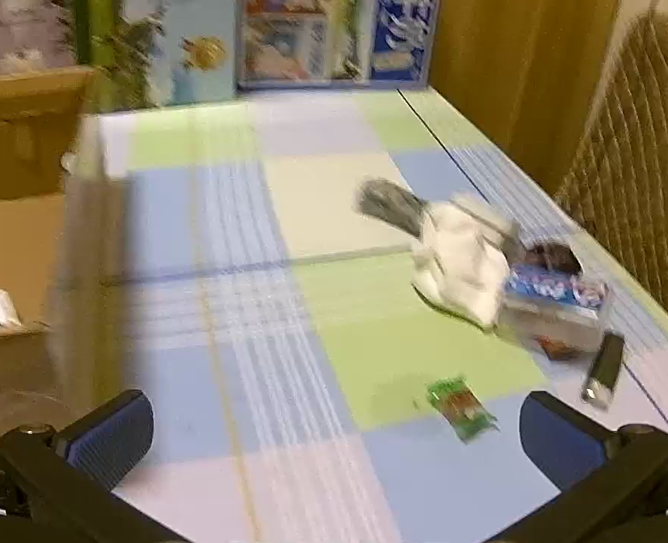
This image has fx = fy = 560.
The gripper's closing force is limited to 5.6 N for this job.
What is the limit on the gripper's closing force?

The closing force is limited to 5.6 N.

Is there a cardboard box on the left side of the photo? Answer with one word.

Yes

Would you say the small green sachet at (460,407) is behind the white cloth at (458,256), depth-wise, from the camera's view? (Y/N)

N

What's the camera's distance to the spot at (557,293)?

The depth is 38.7 cm.

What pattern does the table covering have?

It has a plaid pattern of coloured blocks with stripes.

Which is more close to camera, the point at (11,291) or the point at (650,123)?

The point at (11,291), it seems.

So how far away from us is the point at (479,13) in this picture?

That's 85.9 cm.

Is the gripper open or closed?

The gripper is open.

